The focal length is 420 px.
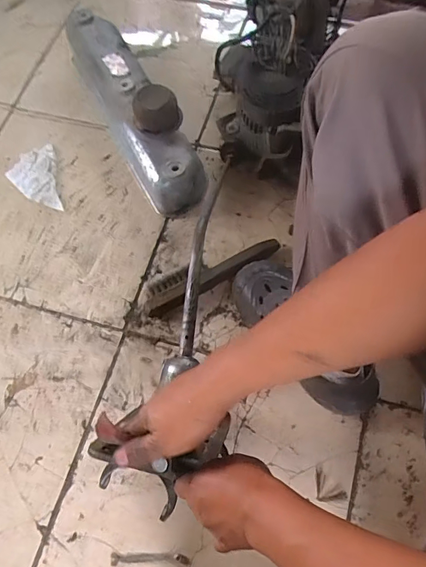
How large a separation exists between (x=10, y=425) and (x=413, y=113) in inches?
26.04

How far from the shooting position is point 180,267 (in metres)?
0.723

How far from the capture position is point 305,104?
35.9 centimetres

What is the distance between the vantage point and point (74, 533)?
57.2cm

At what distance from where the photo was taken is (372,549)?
24.5 centimetres

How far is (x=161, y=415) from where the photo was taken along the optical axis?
360 millimetres

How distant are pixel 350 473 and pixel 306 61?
0.630 m

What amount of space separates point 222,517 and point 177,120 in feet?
2.100

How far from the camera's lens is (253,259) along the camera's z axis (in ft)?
2.337

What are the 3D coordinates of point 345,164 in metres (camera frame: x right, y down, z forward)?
(0.101, -0.089, 0.323)

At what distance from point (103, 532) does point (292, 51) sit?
757 mm

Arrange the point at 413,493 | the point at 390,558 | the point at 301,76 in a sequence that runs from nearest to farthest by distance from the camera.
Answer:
1. the point at 390,558
2. the point at 413,493
3. the point at 301,76

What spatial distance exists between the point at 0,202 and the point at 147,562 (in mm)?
674

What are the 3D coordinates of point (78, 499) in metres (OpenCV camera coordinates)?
(-0.195, 0.314, 0.592)

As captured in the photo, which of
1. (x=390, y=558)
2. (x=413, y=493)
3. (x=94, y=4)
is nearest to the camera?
(x=390, y=558)

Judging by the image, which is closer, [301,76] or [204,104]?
[301,76]

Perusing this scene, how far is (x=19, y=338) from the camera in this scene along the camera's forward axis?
70.1 cm

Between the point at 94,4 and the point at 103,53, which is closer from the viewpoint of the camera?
the point at 103,53

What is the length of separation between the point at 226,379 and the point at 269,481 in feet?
0.292

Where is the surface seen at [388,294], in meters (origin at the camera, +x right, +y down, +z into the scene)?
(0.115, 0.008, 0.270)

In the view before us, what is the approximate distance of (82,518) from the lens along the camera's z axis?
1.903ft

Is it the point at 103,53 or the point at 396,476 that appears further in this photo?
the point at 103,53

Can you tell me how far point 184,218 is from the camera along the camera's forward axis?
0.769 meters
